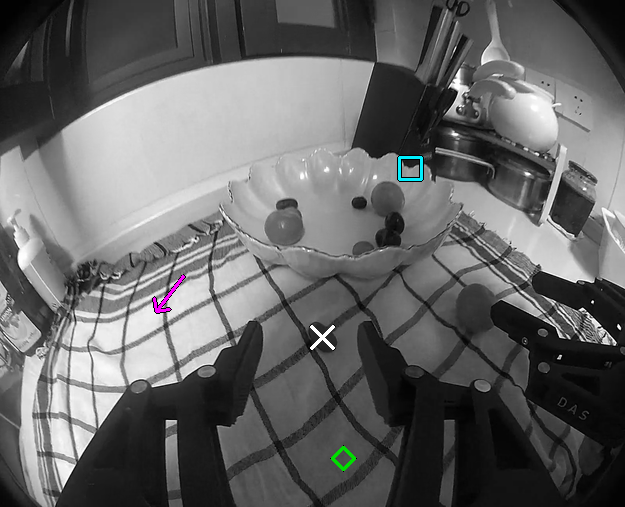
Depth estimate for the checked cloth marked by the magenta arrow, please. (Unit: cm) 22.5 cm, roughly.
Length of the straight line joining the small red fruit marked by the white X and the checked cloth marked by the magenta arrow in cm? Just about 18.6 cm.
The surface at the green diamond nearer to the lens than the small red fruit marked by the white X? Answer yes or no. Yes.
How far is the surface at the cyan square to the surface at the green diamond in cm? Close to 35.9 cm.
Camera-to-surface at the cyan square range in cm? Its depth is about 31.5 cm.
